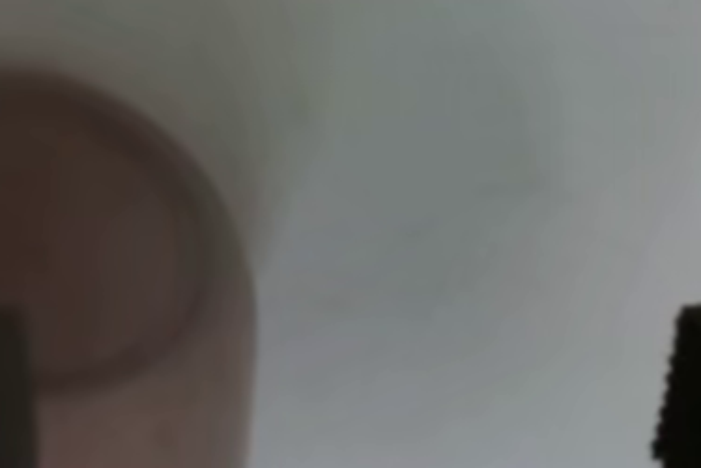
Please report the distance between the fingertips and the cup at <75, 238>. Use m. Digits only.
0.05
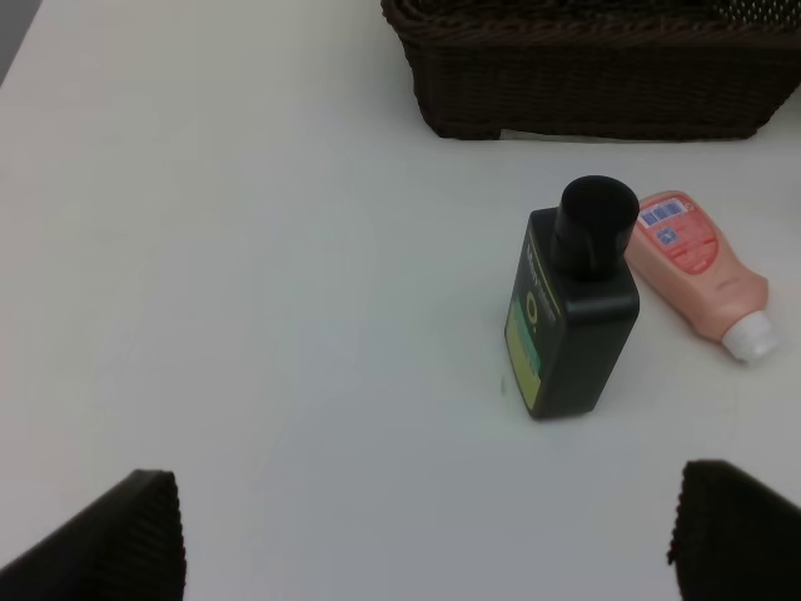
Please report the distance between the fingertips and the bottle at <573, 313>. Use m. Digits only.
0.22
